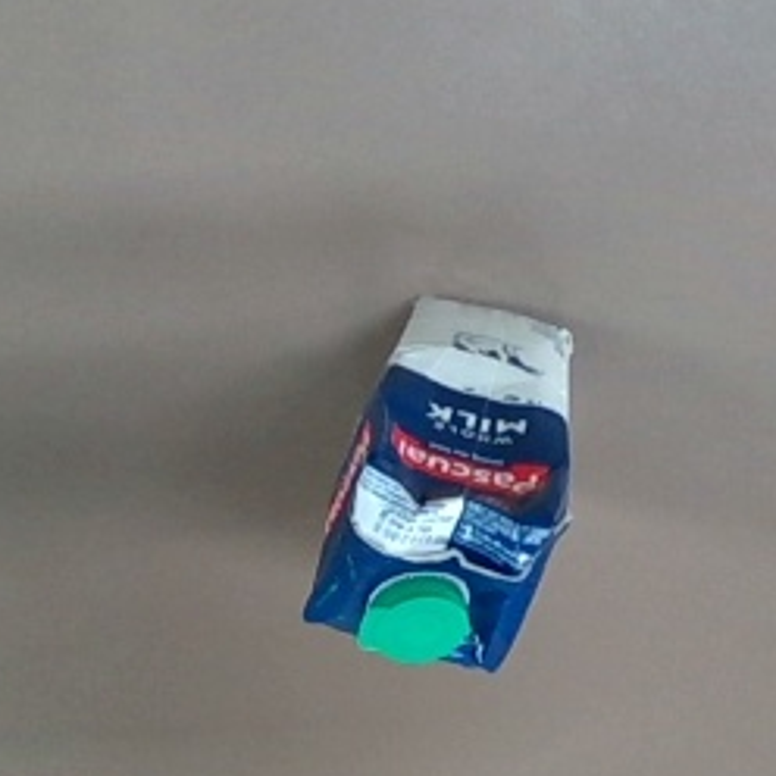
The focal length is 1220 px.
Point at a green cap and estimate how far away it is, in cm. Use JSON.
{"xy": [414, 617], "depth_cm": 37.9}
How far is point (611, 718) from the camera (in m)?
0.617
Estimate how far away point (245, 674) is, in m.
0.597
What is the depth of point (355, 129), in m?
0.540
